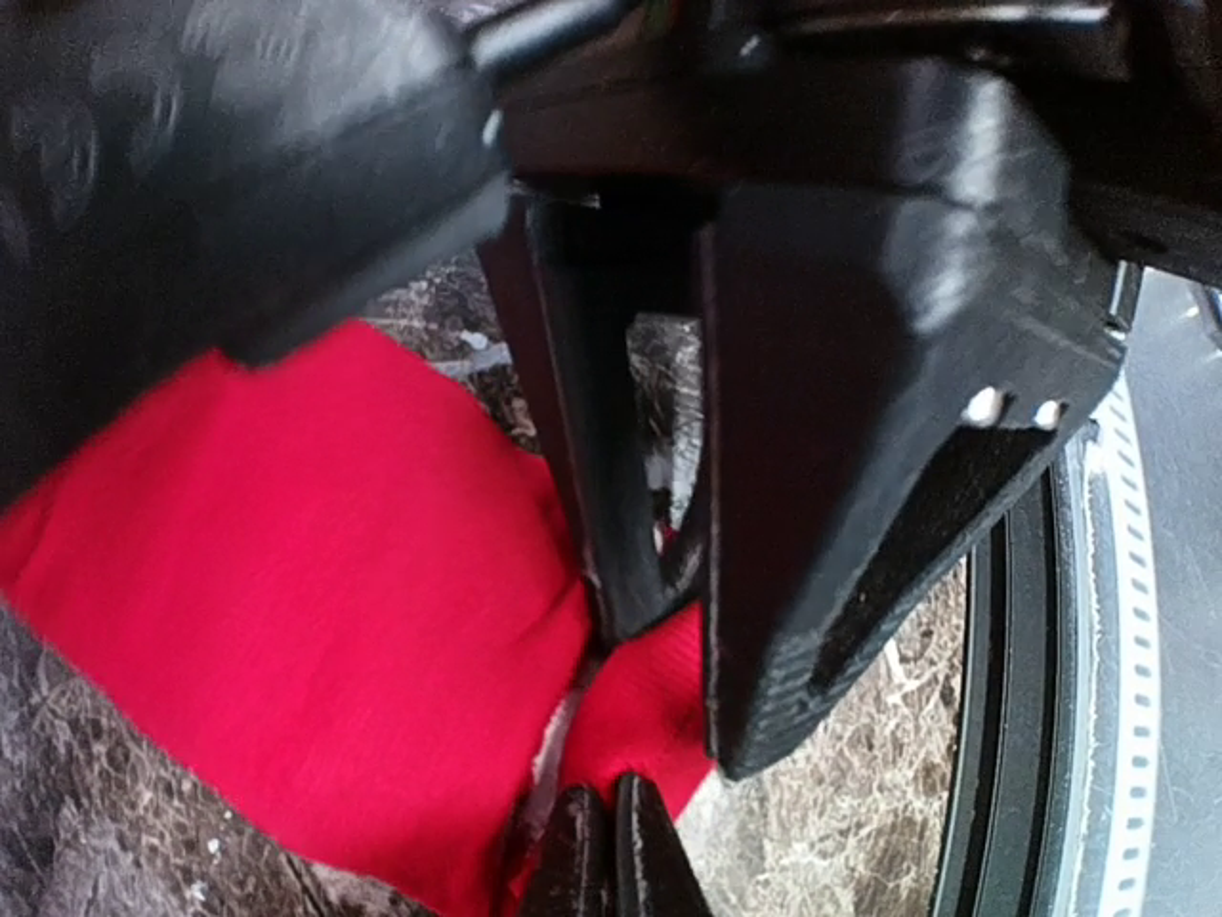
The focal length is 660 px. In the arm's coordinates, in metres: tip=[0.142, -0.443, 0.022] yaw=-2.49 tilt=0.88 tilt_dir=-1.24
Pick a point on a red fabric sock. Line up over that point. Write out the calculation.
Red fabric sock: at (302, 562)
Going straight down, the gripper lands at: (592, 798)
Error right in the image ~ -0.048 m
Error up in the image ~ 0.035 m
Image right, in the arm's axes = (cos(yaw), sin(yaw)) = (cos(-2.49), sin(-2.49)) = (-0.795, -0.606)
Image up, in the arm's axes = (-sin(yaw), cos(yaw)) = (0.606, -0.795)
Move = error right * image right + error up * image up = -0.048 * (-0.795, -0.606) + 0.035 * (0.606, -0.795) = (0.059, 0.001) m
Goal = tip + move = (0.142, -0.443) + (0.059, 0.001) = (0.201, -0.442) m
Length of the move = sqrt(0.059**2 + 0.001**2) = 0.059 m
Lined up already (within 0.02 m)? 0.059 >= 0.02, so no
